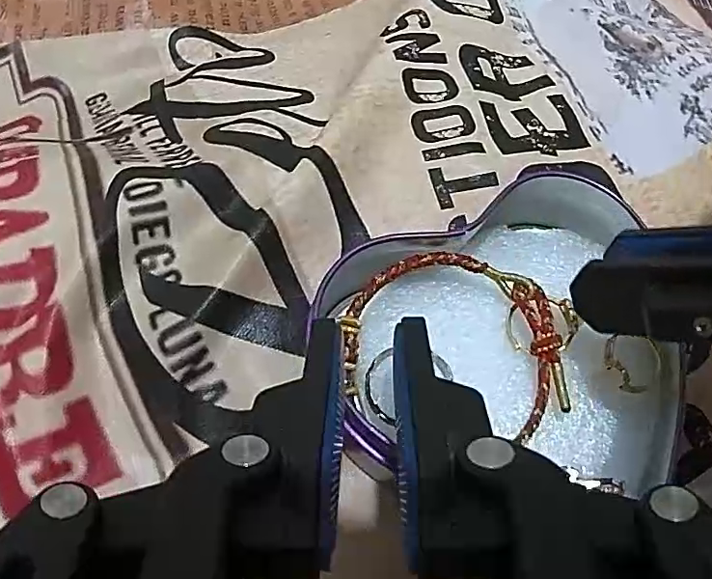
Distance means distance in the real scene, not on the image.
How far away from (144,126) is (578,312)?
0.18 m

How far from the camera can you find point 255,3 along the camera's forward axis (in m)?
0.34

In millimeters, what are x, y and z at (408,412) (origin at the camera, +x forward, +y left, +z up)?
(97, -9, -20)

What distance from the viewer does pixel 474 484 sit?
80 mm

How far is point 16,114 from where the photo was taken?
281mm

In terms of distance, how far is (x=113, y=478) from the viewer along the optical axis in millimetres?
149

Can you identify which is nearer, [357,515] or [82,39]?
[357,515]

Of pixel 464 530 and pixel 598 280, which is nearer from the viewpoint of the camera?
pixel 464 530

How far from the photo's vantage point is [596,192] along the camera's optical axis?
0.16 m

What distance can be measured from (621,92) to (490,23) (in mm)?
67

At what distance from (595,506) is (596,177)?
0.516 feet

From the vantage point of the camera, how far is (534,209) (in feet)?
0.54

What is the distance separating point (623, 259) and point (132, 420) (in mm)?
134

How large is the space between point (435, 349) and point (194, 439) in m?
0.07

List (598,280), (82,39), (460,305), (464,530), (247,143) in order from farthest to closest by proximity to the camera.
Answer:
(82,39) > (247,143) > (460,305) > (598,280) > (464,530)

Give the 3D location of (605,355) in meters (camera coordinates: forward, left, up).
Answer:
(0.147, -0.065, -0.019)

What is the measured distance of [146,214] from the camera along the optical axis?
175 millimetres

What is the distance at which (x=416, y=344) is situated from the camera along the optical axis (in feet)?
0.37

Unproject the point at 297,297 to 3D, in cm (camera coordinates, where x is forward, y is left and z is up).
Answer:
(17.3, 1.7, -0.3)

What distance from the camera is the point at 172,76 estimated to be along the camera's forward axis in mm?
277

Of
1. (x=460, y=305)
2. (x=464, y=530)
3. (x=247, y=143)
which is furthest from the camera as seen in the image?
(x=247, y=143)

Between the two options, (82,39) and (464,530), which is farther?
(82,39)

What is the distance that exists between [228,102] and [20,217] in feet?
0.37
